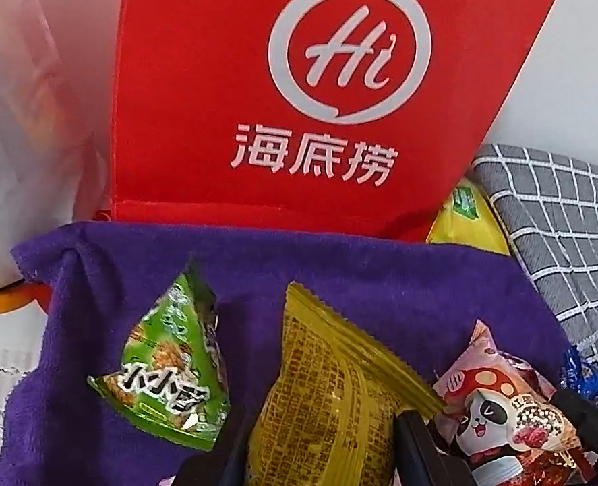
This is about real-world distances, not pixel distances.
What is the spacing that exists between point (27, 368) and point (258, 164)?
16.6 cm

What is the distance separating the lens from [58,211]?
0.702ft

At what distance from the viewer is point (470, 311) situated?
0.957 feet

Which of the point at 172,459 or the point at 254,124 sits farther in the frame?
the point at 254,124

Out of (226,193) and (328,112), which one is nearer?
(328,112)

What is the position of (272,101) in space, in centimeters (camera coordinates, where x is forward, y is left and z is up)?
(20.4, 1.4, 7.3)

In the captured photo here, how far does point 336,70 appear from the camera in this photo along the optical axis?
7.78 inches

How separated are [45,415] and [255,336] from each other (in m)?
0.124

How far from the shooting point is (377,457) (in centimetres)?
8.6

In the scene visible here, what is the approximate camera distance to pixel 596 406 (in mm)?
144

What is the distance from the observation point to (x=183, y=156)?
0.702 ft

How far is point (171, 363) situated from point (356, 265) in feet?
0.486

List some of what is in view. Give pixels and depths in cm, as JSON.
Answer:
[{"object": "purple towel", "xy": [114, 453], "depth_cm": 15.4}, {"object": "yellow snack packet", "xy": [323, 453], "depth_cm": 8.2}, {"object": "panda-print packet", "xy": [505, 426], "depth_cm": 15.8}, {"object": "green snack packet", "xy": [169, 373], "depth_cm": 16.3}]

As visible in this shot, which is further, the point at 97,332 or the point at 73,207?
the point at 73,207

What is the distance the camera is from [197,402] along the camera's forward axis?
0.160 metres

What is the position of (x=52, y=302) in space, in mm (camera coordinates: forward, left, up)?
(175, 120, -24)

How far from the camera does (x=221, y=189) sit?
0.769 feet

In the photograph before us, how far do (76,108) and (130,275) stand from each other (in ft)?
0.368
